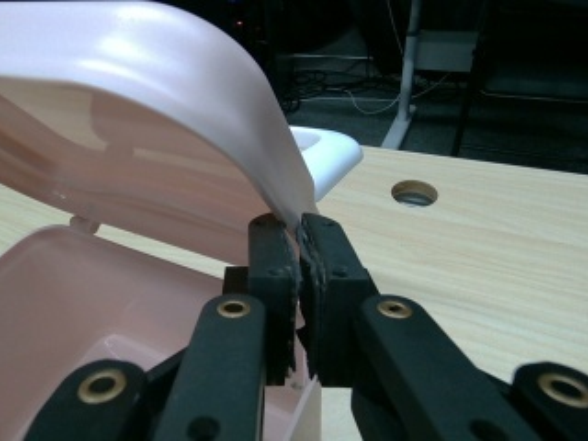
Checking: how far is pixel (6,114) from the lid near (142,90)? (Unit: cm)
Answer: Best guess: 15.4cm.
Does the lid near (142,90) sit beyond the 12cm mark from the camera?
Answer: no
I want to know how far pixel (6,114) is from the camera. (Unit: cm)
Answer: That's 17.7cm.
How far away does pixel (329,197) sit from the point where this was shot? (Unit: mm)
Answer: Looks like 465mm.
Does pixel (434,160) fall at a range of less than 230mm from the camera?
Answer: no
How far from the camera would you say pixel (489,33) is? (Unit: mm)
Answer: Somewhere near 1117mm.
